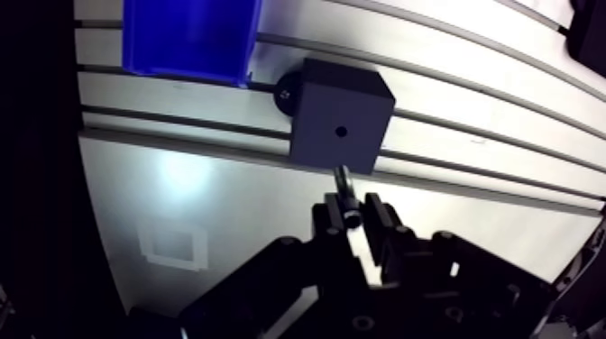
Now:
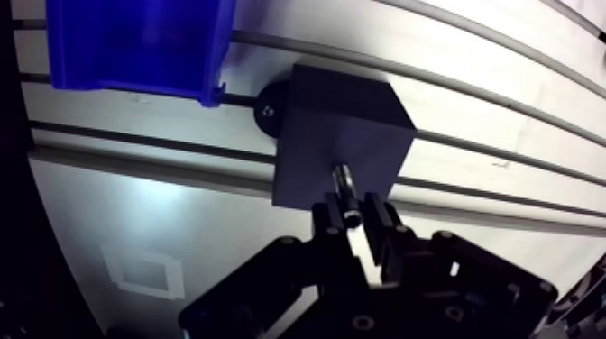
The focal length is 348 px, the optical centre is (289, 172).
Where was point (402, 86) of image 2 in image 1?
[389, 74]
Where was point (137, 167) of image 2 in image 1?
[175, 143]
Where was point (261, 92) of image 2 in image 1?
[280, 80]
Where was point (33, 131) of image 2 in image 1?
[84, 114]
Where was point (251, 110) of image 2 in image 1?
[271, 95]
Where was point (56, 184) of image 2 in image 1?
[101, 160]
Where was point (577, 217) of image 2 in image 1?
[559, 195]
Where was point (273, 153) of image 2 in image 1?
[289, 130]
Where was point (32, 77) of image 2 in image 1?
[86, 68]
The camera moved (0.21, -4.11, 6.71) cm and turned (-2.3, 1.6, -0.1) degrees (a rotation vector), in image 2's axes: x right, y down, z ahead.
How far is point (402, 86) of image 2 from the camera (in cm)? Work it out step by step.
Match in image 1: (389, 74)
Lens distortion: too large to triangulate
Estimated depth ≈ 24.9 cm
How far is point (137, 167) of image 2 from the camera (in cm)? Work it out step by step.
Match in image 1: (175, 143)
Lens distortion: too large to triangulate
Estimated depth ≈ 29.0 cm
